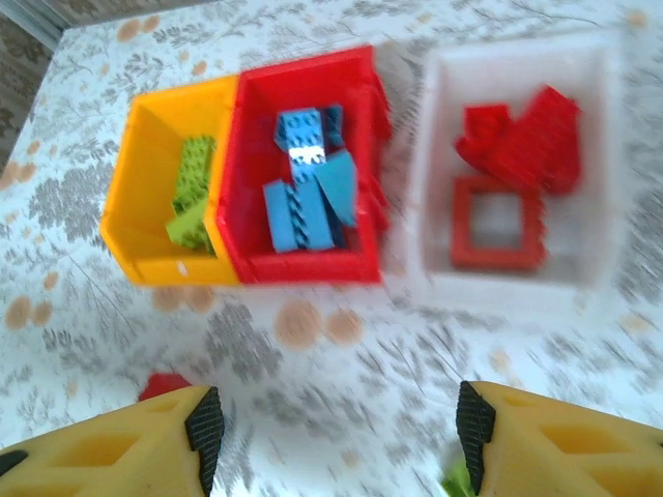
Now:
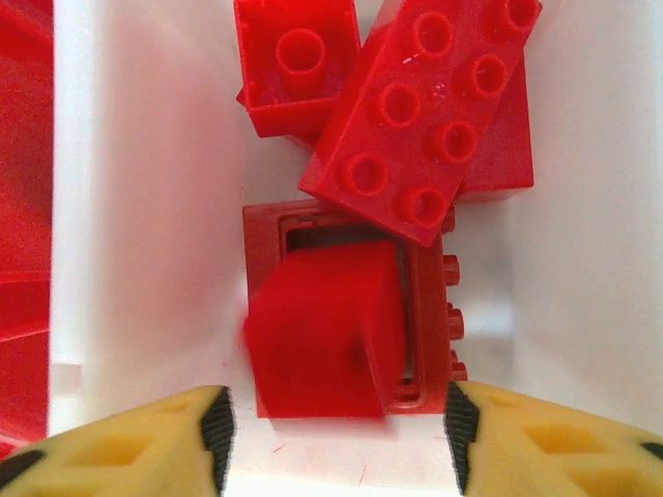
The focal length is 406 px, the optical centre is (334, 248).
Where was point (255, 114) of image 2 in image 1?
[471, 144]
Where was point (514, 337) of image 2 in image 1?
[578, 255]
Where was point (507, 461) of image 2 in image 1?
on the gripper
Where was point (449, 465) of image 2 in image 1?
[540, 319]
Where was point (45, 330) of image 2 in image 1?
[377, 213]
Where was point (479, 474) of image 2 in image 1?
on the gripper
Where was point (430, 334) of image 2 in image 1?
[532, 231]
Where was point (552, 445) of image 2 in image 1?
on the gripper
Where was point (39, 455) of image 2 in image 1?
on the gripper
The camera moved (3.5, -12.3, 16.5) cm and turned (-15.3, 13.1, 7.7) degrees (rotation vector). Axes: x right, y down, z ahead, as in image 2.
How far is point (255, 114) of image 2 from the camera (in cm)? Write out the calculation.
Same point in image 1: (471, 144)
Lens distortion: small
Corrected for the turn = (471, 144) rotated by (15.3, -13.1, -7.7) degrees = (359, 12)
Shift in x = 359 - 255 = 104 px
Pixels from centre = 359 - 334 = 25 px
Depth = (focal length * move right - pixels from centre * move ahead) / shift = (406 * 3.5 - 25 * 16.5) / 104 = (1421 - 412.5) / 104 = 1008.5 / 104 = 9.7 cm
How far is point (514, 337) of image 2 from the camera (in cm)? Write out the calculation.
Same point in image 1: (578, 255)
Lens distortion: small
Corrected for the turn = (578, 255) rotated by (15.3, -13.1, -7.7) degrees = (464, 124)
Shift in y = 124 - 337 = -213 px
Pixels from centre = 124 - 248 = -124 px
Depth = (focal length * move down - pixels from centre * move ahead) / shift = (406 * (-12.3) - (-124) * 16.5) / (-213) = (-4993.8 - (-2046)) / (-213) = -2947.8 / (-213) = 13.8 cm
